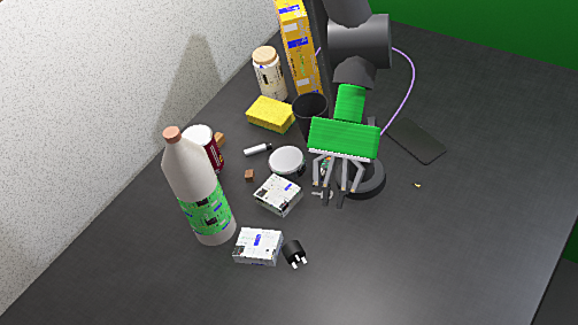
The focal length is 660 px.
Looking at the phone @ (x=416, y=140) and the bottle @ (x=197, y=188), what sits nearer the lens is the bottle.
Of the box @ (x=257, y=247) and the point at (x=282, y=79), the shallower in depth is the box @ (x=257, y=247).
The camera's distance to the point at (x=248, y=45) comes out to 6.7 feet.
